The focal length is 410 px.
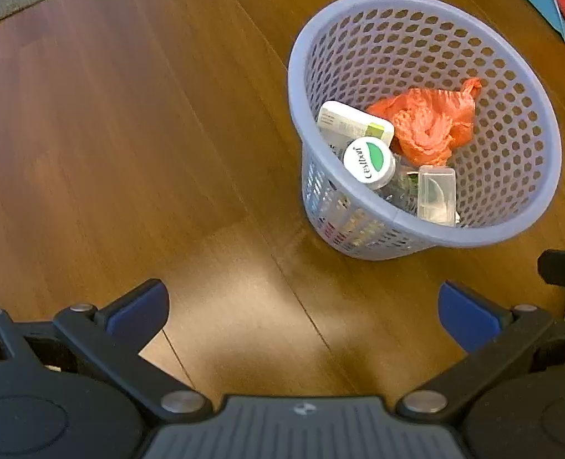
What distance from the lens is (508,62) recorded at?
0.323 meters

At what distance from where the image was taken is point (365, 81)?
398 mm

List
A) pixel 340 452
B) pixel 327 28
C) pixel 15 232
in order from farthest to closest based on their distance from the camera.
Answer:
pixel 15 232 > pixel 327 28 > pixel 340 452

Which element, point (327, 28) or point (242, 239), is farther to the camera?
point (242, 239)

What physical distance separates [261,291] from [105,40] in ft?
1.439

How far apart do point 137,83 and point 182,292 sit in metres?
0.292

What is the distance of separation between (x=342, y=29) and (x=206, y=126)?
0.247 meters

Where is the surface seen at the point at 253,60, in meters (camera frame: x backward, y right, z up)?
(-0.557, -0.044, 0.239)

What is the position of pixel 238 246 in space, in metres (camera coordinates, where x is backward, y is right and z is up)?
(-0.473, -0.051, -0.020)

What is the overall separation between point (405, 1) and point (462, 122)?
0.443 ft

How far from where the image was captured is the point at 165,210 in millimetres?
476

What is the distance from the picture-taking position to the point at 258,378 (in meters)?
0.430

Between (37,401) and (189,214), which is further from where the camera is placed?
(189,214)

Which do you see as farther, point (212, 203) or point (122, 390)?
point (212, 203)

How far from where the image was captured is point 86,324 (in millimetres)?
91

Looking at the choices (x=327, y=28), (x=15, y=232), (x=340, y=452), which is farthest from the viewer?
(x=15, y=232)

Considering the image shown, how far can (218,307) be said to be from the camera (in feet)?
1.474

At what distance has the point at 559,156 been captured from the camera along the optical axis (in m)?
0.305

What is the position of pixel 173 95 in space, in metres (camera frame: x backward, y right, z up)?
(-0.525, -0.149, 0.177)

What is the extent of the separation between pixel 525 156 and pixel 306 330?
29.3 centimetres

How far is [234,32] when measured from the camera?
1.872 ft

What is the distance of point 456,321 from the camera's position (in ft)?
0.382

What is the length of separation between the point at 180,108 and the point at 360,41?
26.9 centimetres
